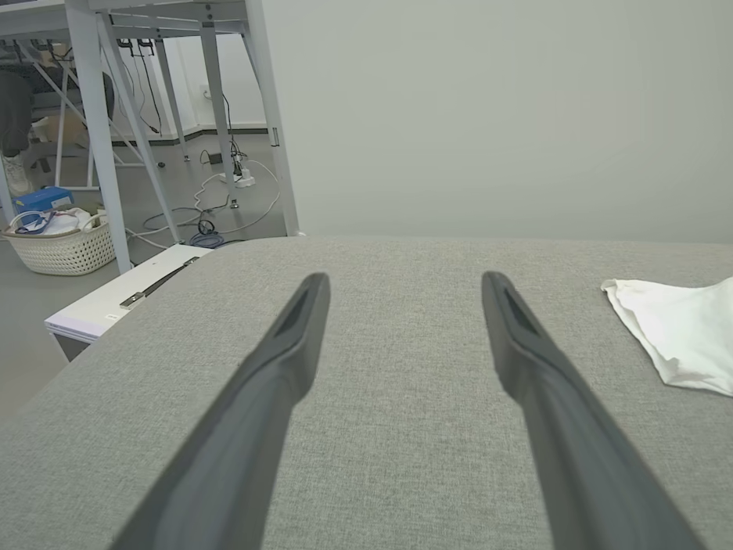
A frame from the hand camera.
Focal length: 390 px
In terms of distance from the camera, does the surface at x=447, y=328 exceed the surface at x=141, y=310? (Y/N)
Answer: N
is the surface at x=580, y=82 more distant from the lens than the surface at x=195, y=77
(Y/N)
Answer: N
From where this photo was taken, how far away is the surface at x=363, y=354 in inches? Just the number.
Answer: 11.9
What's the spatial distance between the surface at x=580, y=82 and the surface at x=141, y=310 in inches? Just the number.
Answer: 26.8
